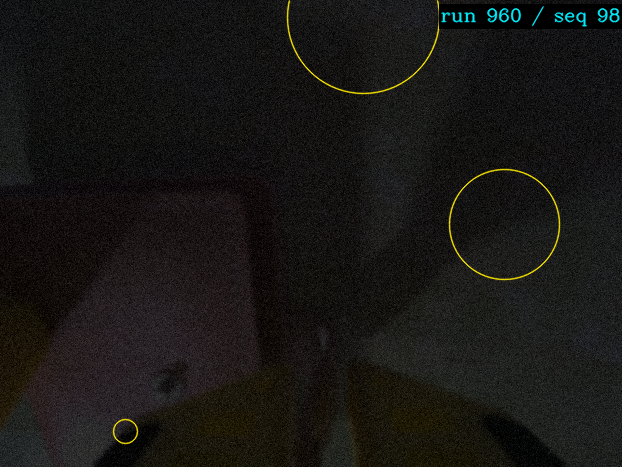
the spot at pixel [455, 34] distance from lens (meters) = 0.083
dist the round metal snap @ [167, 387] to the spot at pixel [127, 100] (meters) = 0.076
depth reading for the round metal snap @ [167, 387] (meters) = 0.102
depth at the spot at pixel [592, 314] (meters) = 0.100
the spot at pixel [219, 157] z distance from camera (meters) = 0.097
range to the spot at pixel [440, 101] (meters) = 0.088
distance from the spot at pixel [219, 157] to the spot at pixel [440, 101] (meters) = 0.056
